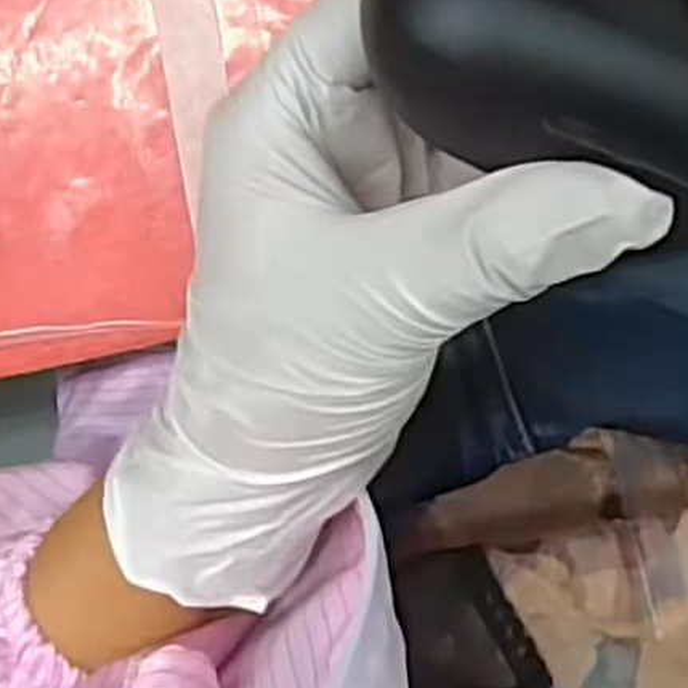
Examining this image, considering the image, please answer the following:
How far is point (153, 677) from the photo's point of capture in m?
0.220

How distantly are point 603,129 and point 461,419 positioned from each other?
20.4 centimetres

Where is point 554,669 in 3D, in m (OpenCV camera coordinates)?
(0.039, 0.059, 0.202)

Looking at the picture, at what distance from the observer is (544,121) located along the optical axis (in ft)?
0.490

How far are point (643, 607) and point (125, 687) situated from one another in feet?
0.352

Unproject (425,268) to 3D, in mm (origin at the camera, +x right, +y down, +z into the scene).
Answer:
(14, -13, 170)

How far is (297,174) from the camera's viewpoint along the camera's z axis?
189mm

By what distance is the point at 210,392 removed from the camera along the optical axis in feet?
0.673

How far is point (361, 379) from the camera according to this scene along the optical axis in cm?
18.7

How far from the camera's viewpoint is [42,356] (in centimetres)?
32.7

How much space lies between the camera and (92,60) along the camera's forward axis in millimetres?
297

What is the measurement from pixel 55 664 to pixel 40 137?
0.152 m

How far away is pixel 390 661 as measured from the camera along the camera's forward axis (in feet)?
0.618

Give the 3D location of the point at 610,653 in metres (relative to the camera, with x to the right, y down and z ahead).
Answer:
(0.051, 0.057, 0.205)

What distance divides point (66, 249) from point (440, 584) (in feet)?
0.524

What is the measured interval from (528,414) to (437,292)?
0.608ft

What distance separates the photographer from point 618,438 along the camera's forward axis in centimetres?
30.3
